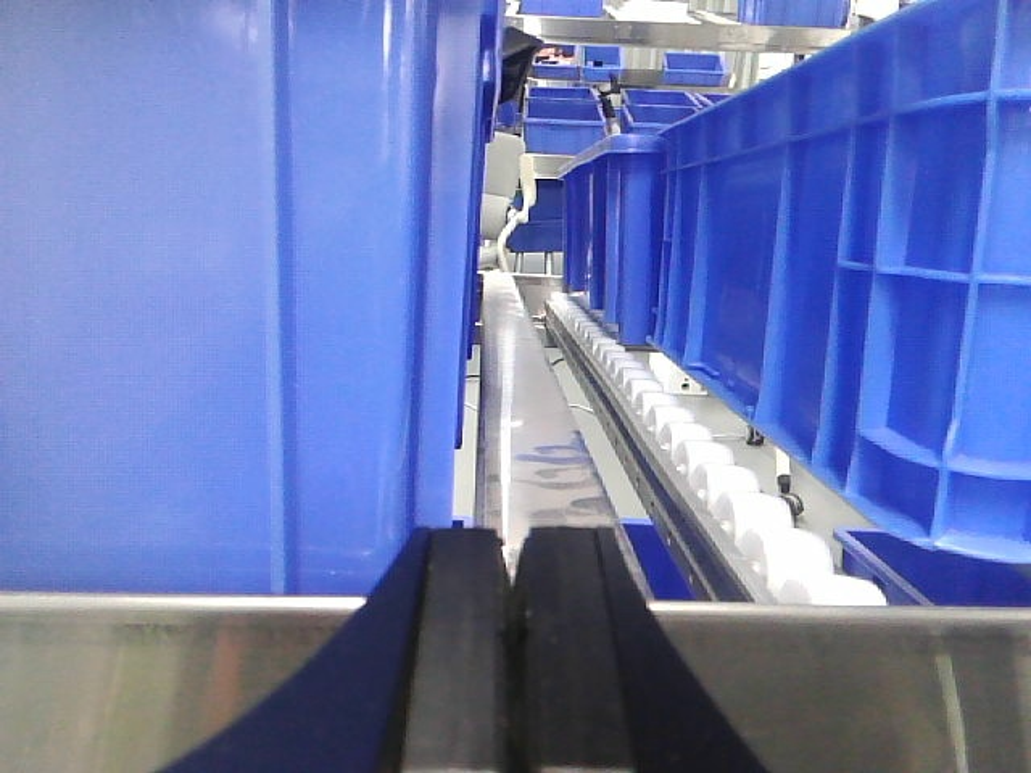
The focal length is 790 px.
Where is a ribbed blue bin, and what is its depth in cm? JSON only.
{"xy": [846, 264], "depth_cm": 28.3}
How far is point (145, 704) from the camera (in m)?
0.20
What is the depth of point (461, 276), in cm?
22.0
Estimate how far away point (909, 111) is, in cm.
25.2
